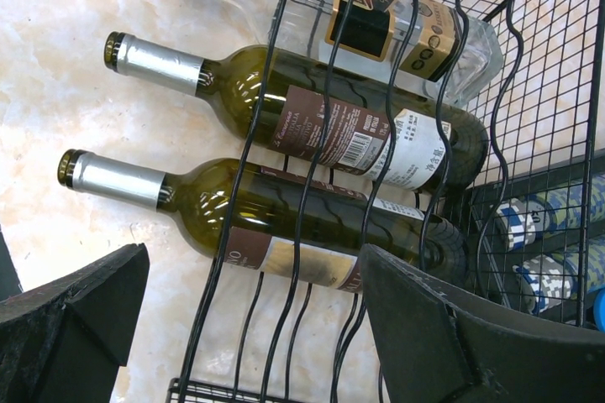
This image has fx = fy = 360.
Seen from the camera, which direction should I sweep my arm to get from the wine bottle at (189,196) over to the brown label at (357,134): right or left? right
In normalised coordinates running from -1 at the right edge to +1 at the left edge, is the wine bottle at (189,196)'s horizontal coordinate positive or negative? positive
Were the photo printed and hung upside down on a wall, which of the wine bottle at (189,196) or the brown label at (357,134) would be seen nearer the ceiling? the wine bottle
